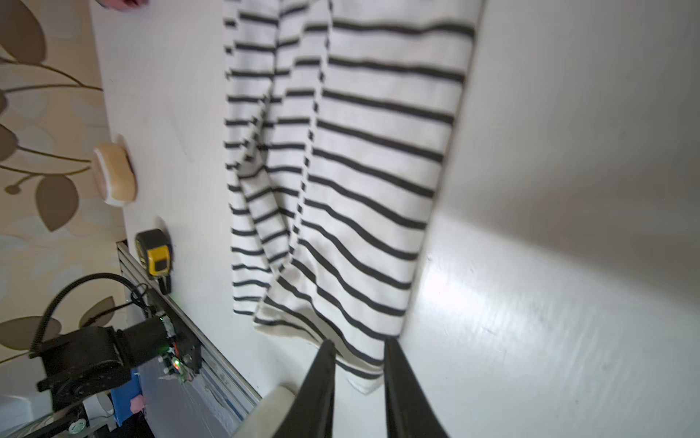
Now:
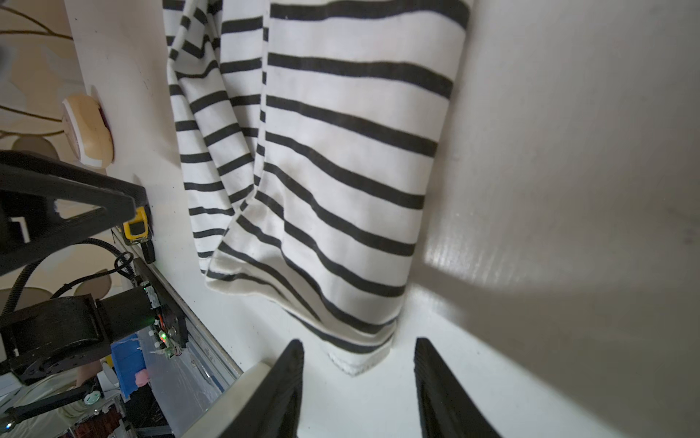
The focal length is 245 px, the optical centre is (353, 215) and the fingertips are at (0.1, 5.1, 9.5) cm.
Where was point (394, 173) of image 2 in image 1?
[393, 270]
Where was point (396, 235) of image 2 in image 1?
[394, 305]
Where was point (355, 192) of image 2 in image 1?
[369, 278]
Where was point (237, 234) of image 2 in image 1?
[277, 291]
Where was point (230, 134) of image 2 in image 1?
[272, 216]
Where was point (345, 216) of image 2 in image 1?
[362, 291]
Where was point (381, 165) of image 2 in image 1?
[385, 264]
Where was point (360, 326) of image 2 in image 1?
[370, 361]
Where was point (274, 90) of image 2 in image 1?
[310, 196]
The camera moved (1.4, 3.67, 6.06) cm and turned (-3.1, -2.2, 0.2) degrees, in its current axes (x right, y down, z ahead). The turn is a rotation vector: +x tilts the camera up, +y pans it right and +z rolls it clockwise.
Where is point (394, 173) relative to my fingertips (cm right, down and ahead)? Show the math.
Same point in image 1: (393, 270)
Lens distortion: small, but non-square pixels can throw off triangulation
Estimated depth ≈ 8.9 cm
Right of the camera = (x − centre x) × depth / focal length = (394 − 353) × 8.9 / 245 = 1.5 cm
Down from the camera = (y − centre y) × depth / focal length = (173 − 215) × 8.9 / 245 = -1.5 cm
Offset = (right, down, depth) − fingertips = (1.5, -1.5, 8.9) − (0.1, 5.1, 9.5) = (1.4, -6.6, -0.6) cm
Between the fingers? no
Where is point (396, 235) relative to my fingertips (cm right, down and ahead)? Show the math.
Same point in image 1: (394, 305)
Lens distortion: small, but non-square pixels can throw off triangulation
Estimated depth ≈ 9.8 cm
Right of the camera = (x − centre x) × depth / focal length = (396 − 353) × 9.8 / 245 = 1.7 cm
Down from the camera = (y − centre y) × depth / focal length = (235 − 215) × 9.8 / 245 = 0.8 cm
Offset = (right, down, depth) − fingertips = (1.7, 0.8, 9.8) − (0.1, 5.1, 9.5) = (1.6, -4.3, 0.3) cm
Between the fingers? no
